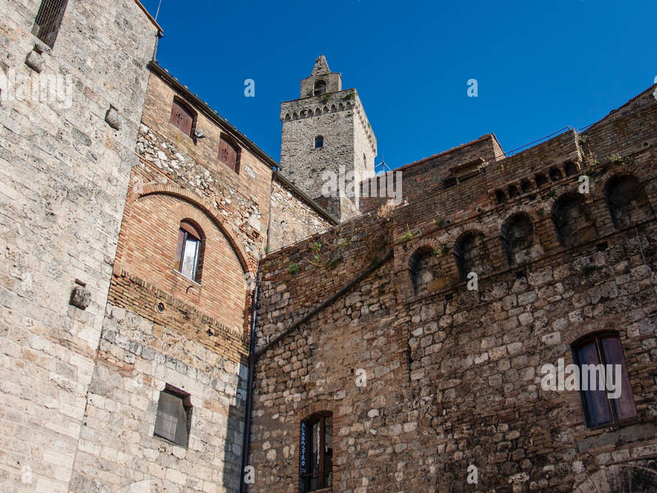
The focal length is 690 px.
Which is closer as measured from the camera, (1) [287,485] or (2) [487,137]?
(1) [287,485]

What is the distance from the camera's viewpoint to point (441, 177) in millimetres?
21533

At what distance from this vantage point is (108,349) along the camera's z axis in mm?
10705

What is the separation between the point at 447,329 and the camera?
36.6 ft

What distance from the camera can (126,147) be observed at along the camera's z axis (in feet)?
40.5

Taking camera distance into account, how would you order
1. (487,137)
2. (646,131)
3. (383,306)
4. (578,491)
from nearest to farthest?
(578,491), (646,131), (383,306), (487,137)

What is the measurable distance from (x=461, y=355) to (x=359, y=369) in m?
2.03

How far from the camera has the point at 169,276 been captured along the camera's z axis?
1243 cm

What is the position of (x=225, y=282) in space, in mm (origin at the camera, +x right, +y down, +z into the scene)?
(-2044, 704, 13865)

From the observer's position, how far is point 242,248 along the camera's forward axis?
573 inches

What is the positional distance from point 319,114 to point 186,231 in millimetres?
28654

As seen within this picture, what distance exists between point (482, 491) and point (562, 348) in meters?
2.29

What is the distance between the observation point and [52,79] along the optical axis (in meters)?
11.2

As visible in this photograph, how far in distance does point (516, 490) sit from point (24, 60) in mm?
9602

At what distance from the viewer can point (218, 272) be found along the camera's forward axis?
13.8m

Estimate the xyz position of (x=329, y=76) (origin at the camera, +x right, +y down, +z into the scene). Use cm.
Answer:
(8, -1100, 4425)

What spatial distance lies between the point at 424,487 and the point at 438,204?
475 centimetres

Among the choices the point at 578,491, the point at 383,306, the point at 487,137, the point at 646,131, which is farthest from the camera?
the point at 487,137

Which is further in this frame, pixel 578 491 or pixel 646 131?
pixel 646 131

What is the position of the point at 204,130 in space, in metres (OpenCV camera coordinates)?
(-2.64, -2.47, 14.66)

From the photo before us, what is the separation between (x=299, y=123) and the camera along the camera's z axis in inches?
1618

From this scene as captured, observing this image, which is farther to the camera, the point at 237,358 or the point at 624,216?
the point at 237,358

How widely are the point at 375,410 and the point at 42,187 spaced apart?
20.4ft
